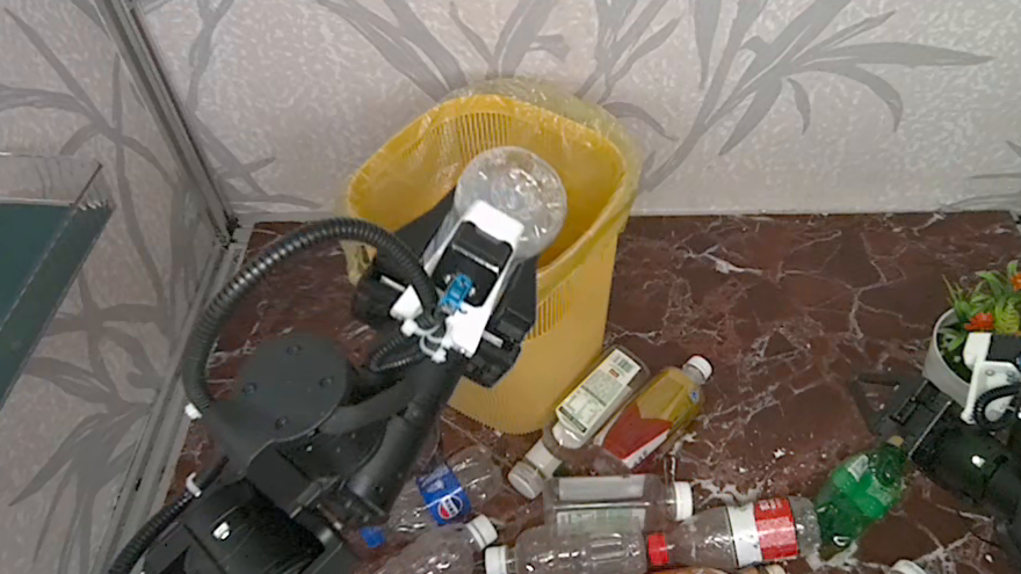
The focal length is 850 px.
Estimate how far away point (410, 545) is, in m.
0.89
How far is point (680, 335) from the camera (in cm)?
109.9
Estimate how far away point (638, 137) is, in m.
1.17
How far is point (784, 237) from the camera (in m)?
1.22
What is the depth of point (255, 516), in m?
0.45
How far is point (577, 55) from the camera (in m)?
1.07
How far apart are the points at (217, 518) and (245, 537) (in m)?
0.02
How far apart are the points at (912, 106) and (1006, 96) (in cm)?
11.9
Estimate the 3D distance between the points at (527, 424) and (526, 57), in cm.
45.8
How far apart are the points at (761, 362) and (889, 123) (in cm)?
38.2
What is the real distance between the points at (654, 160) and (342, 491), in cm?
84.3
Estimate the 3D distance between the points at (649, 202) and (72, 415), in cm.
77.4
